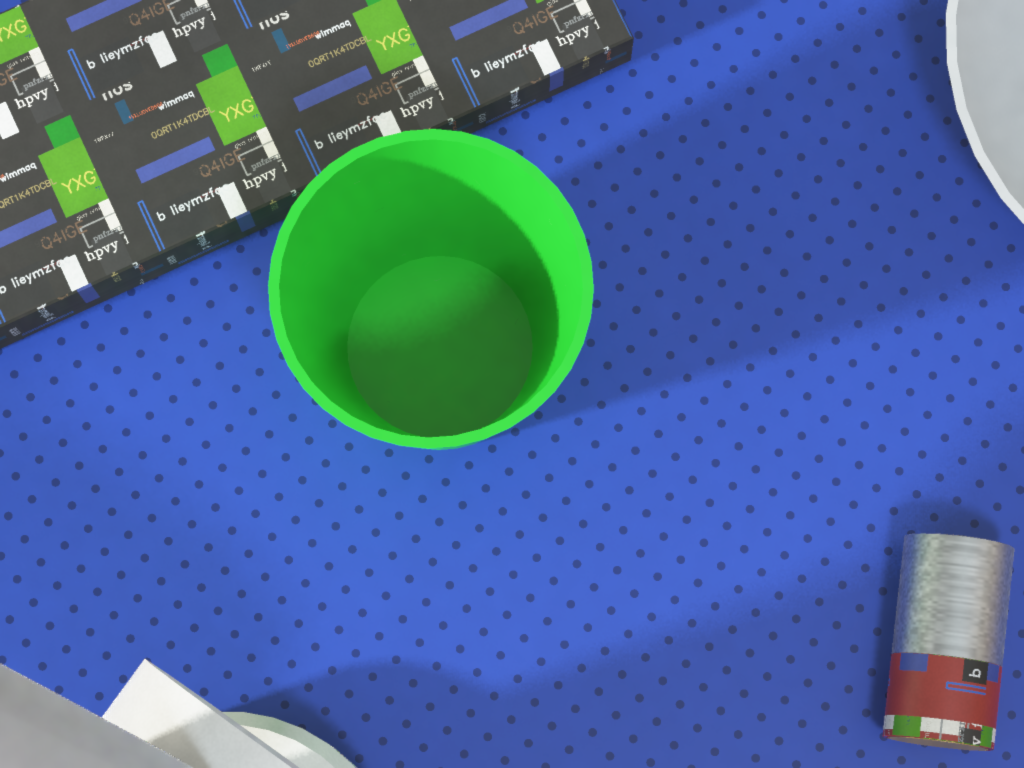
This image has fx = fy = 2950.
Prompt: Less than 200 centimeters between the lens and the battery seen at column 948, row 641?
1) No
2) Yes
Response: 2

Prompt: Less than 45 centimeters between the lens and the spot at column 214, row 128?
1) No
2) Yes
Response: 1

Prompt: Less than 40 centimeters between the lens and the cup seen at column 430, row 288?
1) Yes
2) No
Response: 2

